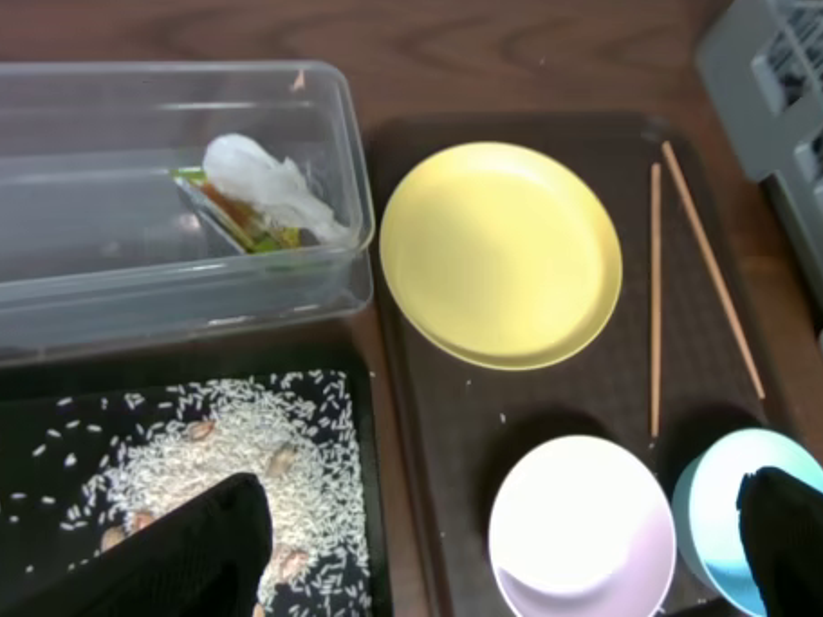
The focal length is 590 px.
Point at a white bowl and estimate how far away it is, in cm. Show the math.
Position in the image: (582, 542)
Edges: (490, 526), (672, 526)
Apparent size = 672 - 490 = 182 px
Physical size ≈ 11.4 cm
Depth = focal length · physical size / apparent size = 590 · 11.4 / 182 = 37.0 cm
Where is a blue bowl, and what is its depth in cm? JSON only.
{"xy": [755, 448], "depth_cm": 41.6}
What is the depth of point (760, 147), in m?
0.533
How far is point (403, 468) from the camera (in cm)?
37.9
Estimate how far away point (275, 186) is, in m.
0.374
